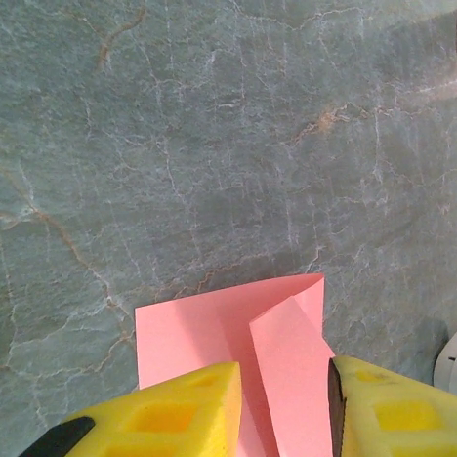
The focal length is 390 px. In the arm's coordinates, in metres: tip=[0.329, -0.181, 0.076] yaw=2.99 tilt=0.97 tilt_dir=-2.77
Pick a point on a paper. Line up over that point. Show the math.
Paper: pixel (262, 324)
Going straight down, the gripper lands at: (142, 333)
Error right in the image ≈ 0.060 m
Error up in the image ≈ -0.009 m, ignoring height (the point only appears above the landing spot because of the viewpoint)
Image right, in the arm's axes = (cos(yaw), sin(yaw)) = (cos(2.99), sin(2.99)) = (-0.989, 0.151)
Image up, in the arm's axes = (-sin(yaw), cos(yaw)) = (-0.151, -0.989)
Move = error right × image right + error up × image up = 0.060 × (-0.989, 0.151) + (-0.009) × (-0.151, -0.989) = (-0.058, 0.018) m
New position = tip + move = (0.329, -0.181) + (-0.058, 0.018) = (0.271, -0.163) m
Distance to move = √((-0.058)² + 0.018²) = 0.061 m
Lined up before moving (within 0.02 m)? 0.061 ≥ 0.02, so no
